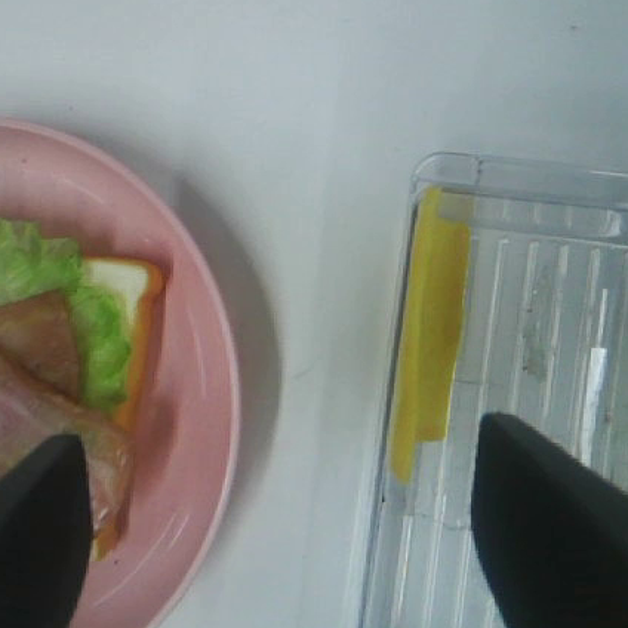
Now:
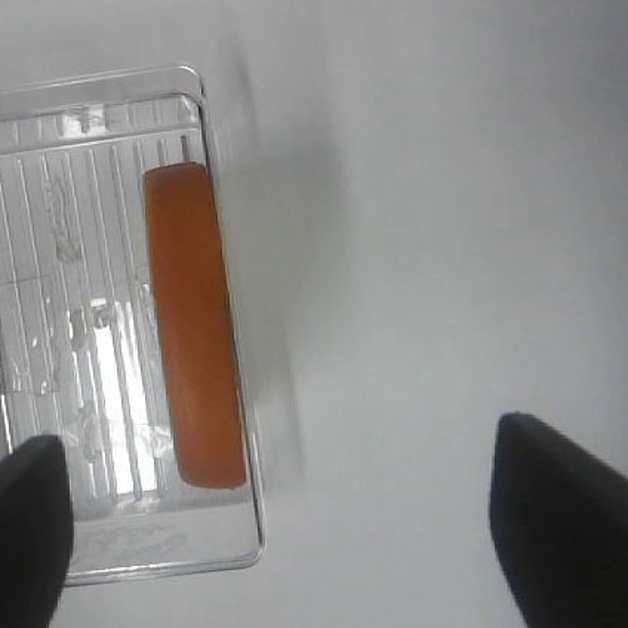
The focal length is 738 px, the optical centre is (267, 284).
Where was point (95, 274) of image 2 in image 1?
[561, 402]
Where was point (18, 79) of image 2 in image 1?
[532, 147]
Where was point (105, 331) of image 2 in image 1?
hidden
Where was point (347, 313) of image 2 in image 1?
out of view
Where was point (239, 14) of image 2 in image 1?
out of view
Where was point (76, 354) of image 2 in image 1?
hidden
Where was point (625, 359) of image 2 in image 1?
out of view
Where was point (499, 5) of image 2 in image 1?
out of view
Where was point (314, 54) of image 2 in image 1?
out of view
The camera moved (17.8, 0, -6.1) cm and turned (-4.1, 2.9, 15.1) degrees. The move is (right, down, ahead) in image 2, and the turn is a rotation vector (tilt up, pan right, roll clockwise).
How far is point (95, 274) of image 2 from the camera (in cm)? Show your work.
Match in image 1: (561, 402)
Lens distortion: small
Without the rotation = (561, 402) rotated by (4.1, -2.9, -15.1) degrees = (531, 274)
Parallax in x = 531 - 95 = 436 px
Pixels from centre = 531 - 267 = 264 px
Depth = (focal length * move right - pixels from centre * move ahead) / parallax = (738 * 17.8 - 264 * (-6.1)) / 436 = (13136.4 - (-1610.4)) / 436 = 14746.8 / 436 = 33.8 cm
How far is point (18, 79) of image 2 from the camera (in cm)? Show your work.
Match in image 1: (532, 147)
Lens distortion: small
Without the rotation = (532, 147) rotated by (4.1, -2.9, -15.1) degrees = (444, 35)
Parallax in x = 444 - 18 = 426 px
Pixels from centre = 444 - 267 = 177 px
Depth = (focal length * move right - pixels from centre * move ahead) / parallax = (738 * 17.8 - 177 * (-6.1)) / 426 = (13136.4 - (-1079.7)) / 426 = 14216.1 / 426 = 33.4 cm
